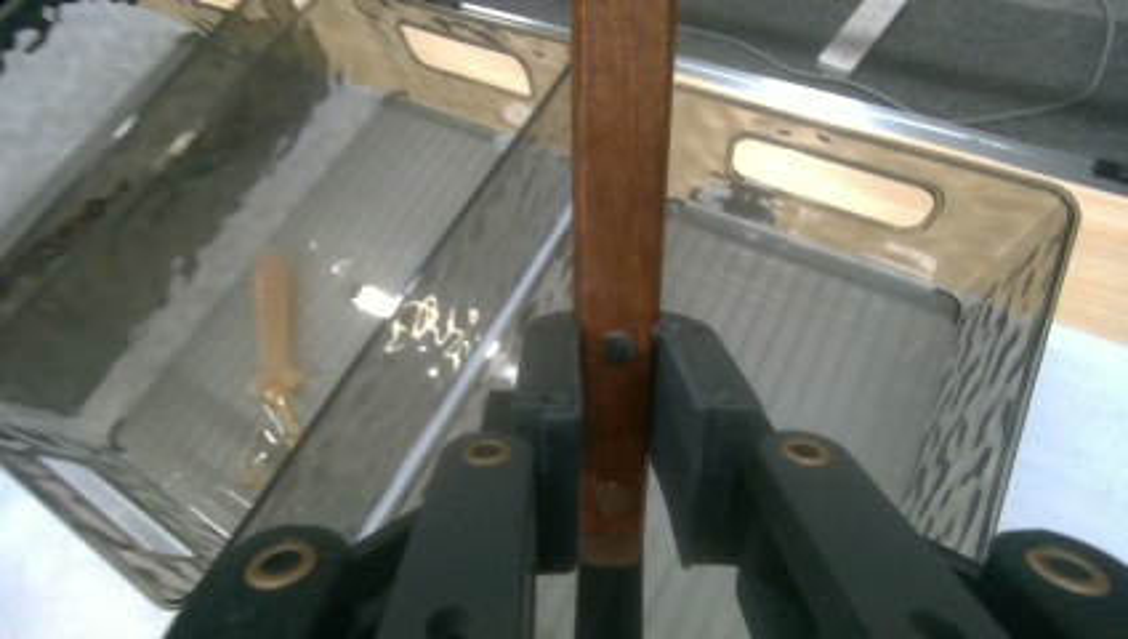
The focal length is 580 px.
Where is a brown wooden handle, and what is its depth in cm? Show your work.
Position in the image: (618, 201)
Endpoints: (575, 282), (661, 282)
Apparent size = 661 - 575 = 86 px
Real size: about 1.2 cm
Distance = focal length * real size / apparent size = 580 * 1.2 / 86 = 8.1 cm
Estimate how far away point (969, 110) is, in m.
1.121
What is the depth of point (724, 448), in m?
0.069
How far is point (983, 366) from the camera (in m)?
0.206
